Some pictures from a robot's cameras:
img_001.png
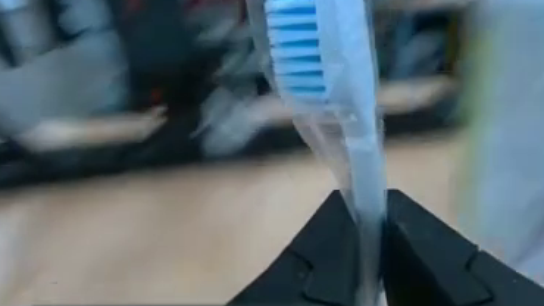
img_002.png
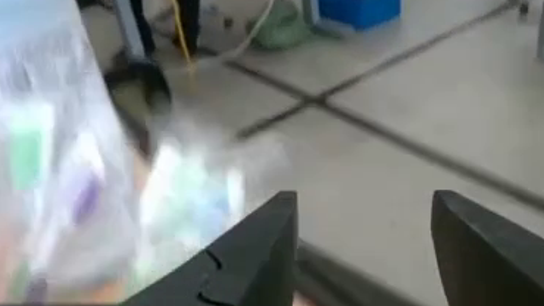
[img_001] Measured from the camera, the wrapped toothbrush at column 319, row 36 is 90 millimetres away.
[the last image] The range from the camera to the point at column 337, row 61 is 2668 millimetres.
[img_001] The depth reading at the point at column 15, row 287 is 385 millimetres.
